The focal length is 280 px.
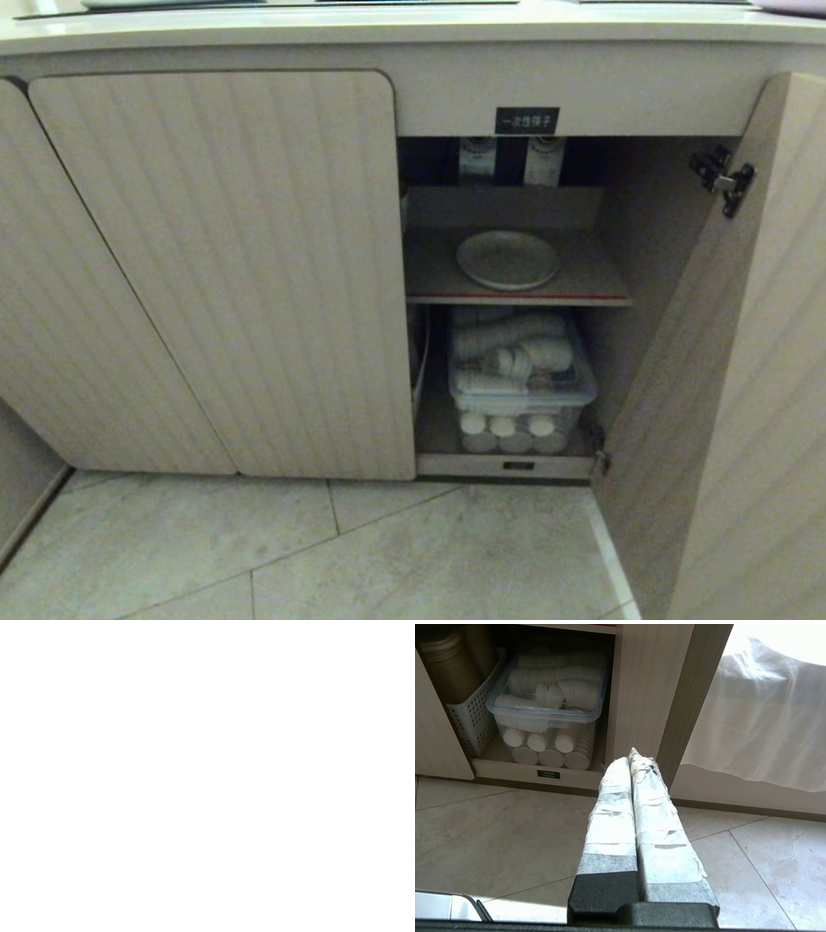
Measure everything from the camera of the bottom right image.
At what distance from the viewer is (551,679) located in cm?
81.3

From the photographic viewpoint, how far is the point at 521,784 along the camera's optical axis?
2.934 ft

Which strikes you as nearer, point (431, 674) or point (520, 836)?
point (431, 674)

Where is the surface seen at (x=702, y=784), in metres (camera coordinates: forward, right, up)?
(0.820, 0.239, -0.021)

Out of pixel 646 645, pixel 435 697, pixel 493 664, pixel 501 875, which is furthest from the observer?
pixel 493 664

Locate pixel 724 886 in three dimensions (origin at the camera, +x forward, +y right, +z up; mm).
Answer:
(761, 282, -298)

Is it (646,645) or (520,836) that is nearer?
(646,645)

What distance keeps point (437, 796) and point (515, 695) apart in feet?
1.381

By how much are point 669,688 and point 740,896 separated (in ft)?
1.876

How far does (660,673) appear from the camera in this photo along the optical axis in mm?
563

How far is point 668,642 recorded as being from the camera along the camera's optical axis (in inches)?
20.55

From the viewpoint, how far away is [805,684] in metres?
0.576

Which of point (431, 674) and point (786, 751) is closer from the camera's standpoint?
point (431, 674)

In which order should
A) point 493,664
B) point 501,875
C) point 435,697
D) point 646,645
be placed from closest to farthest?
1. point 646,645
2. point 435,697
3. point 501,875
4. point 493,664

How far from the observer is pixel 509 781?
89.2 cm

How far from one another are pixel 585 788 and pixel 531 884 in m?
0.328

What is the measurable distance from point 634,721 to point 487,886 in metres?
0.558

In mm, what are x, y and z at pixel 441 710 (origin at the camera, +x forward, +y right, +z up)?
(640, -431, 162)

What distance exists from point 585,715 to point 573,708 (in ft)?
0.452

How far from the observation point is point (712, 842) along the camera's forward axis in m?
0.846

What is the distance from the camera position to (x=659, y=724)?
65.1 centimetres

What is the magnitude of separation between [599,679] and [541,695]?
190mm

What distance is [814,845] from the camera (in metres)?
0.873
